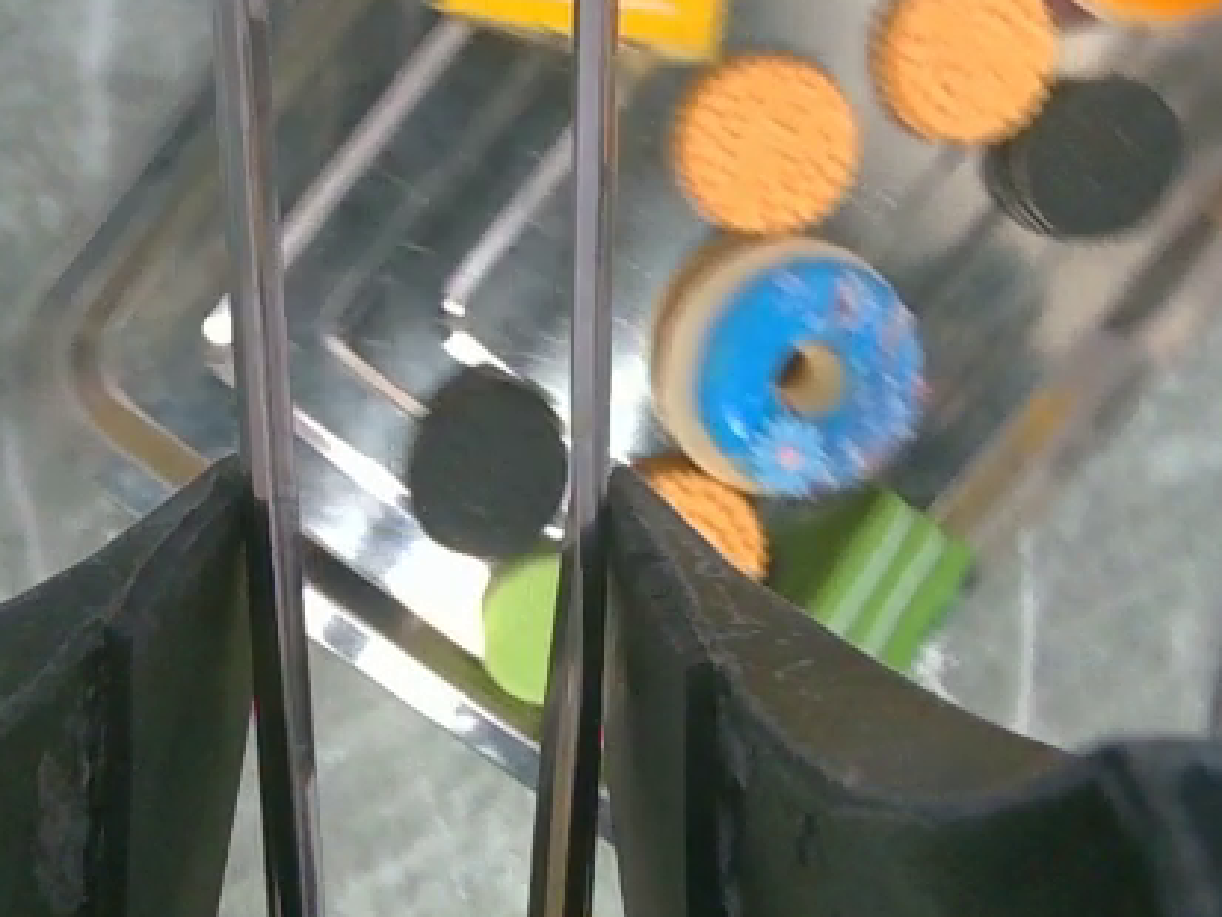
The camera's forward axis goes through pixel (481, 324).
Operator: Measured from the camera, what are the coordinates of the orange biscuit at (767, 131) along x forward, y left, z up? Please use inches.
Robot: [13.3, -3.0, 2.0]
